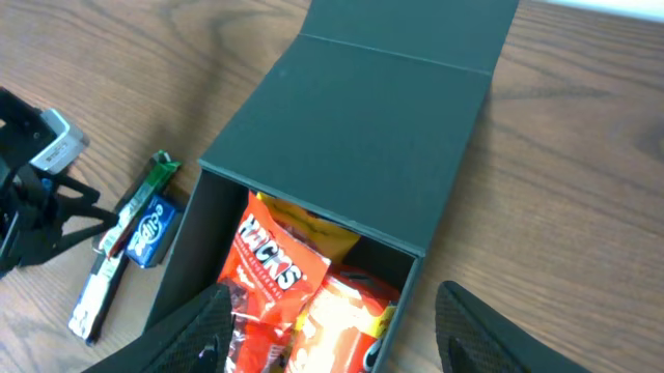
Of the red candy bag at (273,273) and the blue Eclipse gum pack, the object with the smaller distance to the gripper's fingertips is the red candy bag.
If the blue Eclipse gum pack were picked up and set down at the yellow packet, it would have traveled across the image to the right.
